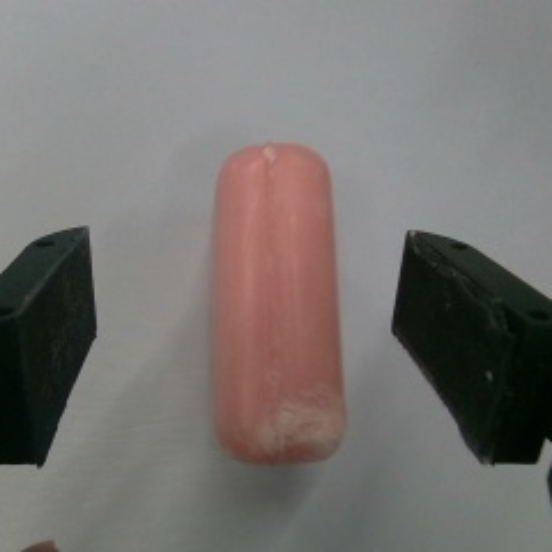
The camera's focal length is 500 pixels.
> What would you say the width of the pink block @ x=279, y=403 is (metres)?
Roughly 0.029 metres.
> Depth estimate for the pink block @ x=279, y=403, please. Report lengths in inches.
Its depth is about 4.2 inches.
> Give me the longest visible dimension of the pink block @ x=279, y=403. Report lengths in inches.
Estimated 3.0 inches.
